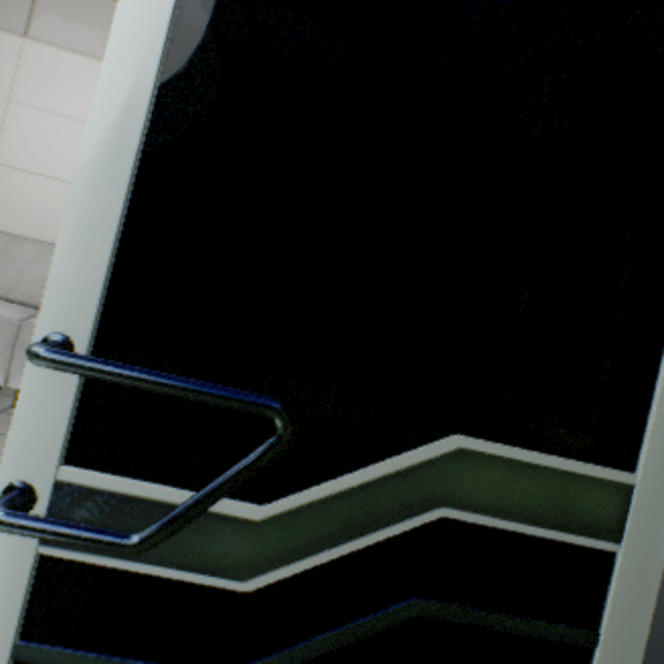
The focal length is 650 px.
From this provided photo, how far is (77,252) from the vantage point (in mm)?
976

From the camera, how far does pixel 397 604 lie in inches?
40.0

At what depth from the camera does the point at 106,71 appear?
3.17 feet

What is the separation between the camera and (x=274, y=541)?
3.28 feet

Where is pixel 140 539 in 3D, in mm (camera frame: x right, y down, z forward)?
(-243, 271, 891)

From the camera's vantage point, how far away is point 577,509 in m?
1.00

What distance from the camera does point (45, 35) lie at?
5221 mm

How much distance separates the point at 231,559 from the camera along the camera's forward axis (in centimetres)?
100

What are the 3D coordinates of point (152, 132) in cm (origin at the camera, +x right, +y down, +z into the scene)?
(-26, -30, 99)

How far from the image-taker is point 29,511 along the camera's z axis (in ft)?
3.22

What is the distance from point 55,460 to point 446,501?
0.58 m

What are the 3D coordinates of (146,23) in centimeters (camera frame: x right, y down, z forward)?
(-26, -45, 96)

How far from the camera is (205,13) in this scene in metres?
0.98
